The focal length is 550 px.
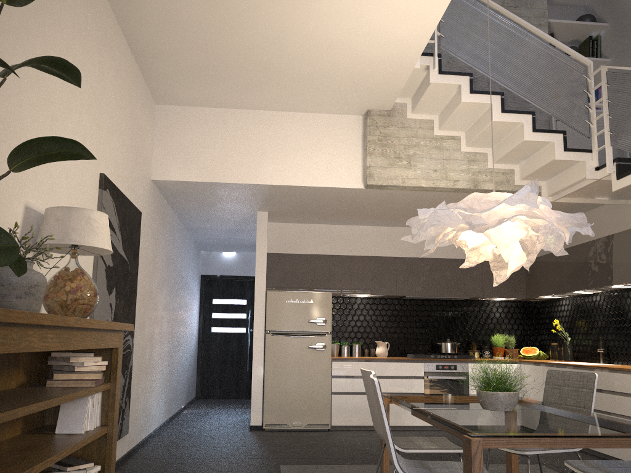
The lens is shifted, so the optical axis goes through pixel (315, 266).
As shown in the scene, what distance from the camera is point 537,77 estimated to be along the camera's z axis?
5.05 meters

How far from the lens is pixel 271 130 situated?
5.86m

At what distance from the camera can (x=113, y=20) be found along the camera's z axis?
418 centimetres

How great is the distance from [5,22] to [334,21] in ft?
8.09

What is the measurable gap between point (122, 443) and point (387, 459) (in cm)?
241

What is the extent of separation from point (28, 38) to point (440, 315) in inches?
243

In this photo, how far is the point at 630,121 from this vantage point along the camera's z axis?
4527mm

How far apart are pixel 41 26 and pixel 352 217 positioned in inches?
189

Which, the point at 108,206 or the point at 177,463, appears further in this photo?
the point at 177,463

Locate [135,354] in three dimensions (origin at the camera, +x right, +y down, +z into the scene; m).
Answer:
(-1.71, 0.84, 5.19)

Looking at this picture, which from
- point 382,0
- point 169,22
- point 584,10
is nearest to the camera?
point 382,0

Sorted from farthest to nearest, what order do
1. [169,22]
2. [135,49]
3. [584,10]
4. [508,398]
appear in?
[584,10] → [135,49] → [169,22] → [508,398]

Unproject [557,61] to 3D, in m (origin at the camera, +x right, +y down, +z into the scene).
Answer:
(2.26, -1.91, 5.09)

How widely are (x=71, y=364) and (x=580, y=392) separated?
3.09 m

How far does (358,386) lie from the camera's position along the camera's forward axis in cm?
685

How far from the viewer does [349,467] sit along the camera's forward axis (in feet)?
15.6

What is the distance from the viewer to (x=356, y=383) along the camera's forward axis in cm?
685

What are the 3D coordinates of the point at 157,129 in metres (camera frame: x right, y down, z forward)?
(-1.67, -1.44, 5.75)

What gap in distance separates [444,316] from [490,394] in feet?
15.3

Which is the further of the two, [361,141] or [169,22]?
[361,141]

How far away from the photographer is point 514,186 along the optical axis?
584 centimetres

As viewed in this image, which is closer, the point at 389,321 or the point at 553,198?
the point at 553,198

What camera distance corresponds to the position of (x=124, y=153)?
4606 millimetres
